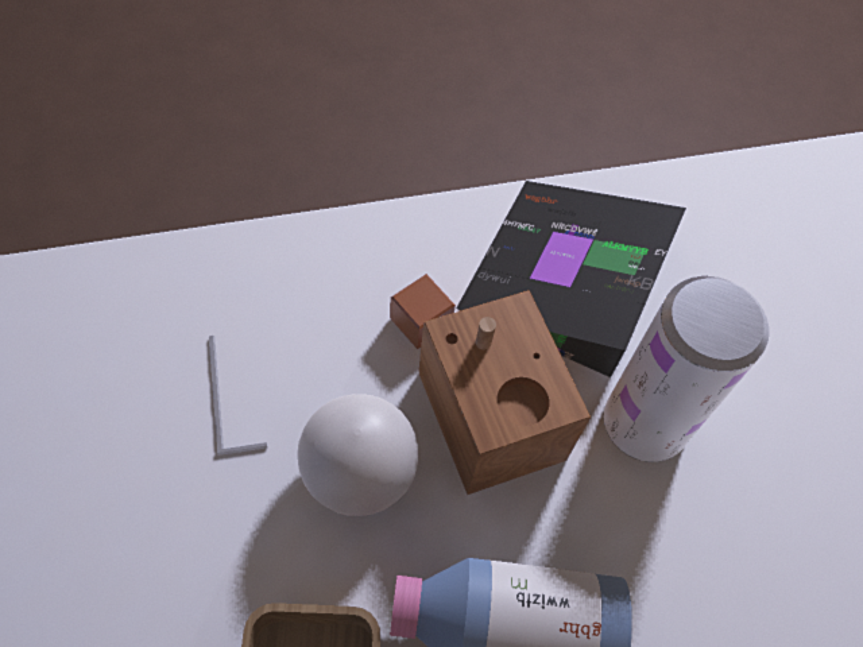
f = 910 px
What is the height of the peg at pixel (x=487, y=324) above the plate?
about 2.1 cm
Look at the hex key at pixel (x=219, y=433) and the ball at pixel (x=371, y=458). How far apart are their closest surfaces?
about 3.1 cm
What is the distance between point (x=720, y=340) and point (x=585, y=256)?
about 16.6 cm
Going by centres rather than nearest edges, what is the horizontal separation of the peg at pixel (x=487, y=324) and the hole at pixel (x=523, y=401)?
about 4.0 cm
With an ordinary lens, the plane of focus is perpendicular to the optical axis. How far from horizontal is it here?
about 29°
